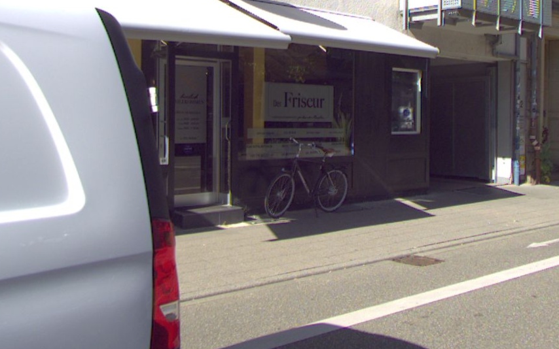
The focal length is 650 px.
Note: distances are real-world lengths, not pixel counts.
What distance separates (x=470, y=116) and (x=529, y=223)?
589 centimetres

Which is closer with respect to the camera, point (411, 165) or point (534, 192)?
point (411, 165)

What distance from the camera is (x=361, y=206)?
10929 millimetres

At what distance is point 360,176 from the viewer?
37.4ft

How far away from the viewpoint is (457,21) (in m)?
12.2

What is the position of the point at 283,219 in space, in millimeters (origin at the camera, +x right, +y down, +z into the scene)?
(69, 625, 9563)

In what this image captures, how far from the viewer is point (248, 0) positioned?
912 centimetres

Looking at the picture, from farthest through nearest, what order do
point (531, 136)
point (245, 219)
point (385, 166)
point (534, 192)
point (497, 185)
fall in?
1. point (531, 136)
2. point (497, 185)
3. point (534, 192)
4. point (385, 166)
5. point (245, 219)

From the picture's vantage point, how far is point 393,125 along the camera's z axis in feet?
39.3

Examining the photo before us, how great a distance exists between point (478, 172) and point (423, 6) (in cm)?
526

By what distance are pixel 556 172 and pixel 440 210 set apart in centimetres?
669

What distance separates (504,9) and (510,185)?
162 inches

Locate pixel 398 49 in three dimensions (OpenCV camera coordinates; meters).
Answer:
(1.81, -1.79, 9.63)

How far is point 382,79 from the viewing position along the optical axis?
11758 mm

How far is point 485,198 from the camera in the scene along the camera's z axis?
40.8ft

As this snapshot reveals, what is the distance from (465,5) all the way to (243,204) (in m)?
5.20

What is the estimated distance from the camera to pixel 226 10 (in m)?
7.83

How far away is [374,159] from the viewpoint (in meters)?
11.8

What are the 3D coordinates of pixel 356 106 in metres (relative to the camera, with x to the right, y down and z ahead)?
(1.37, -1.16, 11.35)

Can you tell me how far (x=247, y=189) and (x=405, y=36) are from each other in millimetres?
3335

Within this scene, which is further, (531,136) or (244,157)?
(531,136)

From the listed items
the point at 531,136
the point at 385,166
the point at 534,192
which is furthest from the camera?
the point at 531,136
